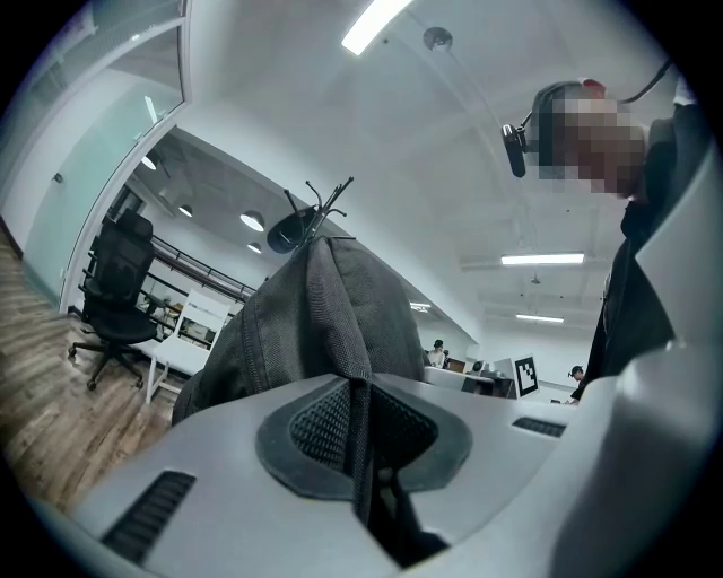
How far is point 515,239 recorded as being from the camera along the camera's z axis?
245.6cm

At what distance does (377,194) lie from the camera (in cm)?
233.6

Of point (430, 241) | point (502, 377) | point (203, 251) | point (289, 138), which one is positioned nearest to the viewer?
point (502, 377)

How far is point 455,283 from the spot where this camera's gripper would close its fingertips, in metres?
4.220

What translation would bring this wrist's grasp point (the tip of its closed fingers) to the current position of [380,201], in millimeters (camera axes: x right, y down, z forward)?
(302, -1351, 2252)

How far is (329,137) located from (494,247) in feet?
11.615

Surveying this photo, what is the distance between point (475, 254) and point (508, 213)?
1.257 metres

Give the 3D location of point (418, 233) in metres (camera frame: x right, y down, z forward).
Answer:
(1.051, -0.986, 2.854)

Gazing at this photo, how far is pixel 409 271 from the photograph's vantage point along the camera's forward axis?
107.54 inches

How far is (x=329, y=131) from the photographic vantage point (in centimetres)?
181.8

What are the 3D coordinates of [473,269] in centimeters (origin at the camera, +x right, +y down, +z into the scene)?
(275.0, -46.5, 363.3)

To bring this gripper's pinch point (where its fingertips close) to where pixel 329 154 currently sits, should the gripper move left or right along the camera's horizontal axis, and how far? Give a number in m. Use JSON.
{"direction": "left", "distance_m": 0.401}

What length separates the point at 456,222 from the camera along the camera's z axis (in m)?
2.879

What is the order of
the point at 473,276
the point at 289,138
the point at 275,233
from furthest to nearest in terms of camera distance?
the point at 473,276
the point at 289,138
the point at 275,233

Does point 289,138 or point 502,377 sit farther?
point 289,138

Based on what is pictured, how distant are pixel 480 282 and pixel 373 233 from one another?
347.4 centimetres

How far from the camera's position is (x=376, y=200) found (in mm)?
2327

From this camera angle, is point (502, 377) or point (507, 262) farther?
point (507, 262)

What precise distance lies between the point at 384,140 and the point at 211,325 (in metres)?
3.088

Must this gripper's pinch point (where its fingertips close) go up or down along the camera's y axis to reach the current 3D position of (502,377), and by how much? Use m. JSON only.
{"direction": "down", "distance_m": 0.070}

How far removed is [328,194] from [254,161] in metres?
0.919

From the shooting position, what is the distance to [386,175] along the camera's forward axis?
2391 mm

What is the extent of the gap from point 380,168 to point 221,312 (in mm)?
2758

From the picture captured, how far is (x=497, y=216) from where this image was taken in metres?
2.319

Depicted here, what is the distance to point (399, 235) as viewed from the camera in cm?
259.0

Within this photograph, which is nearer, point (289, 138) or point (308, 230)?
point (308, 230)

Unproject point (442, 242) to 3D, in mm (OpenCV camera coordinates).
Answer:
(1715, -962, 3258)
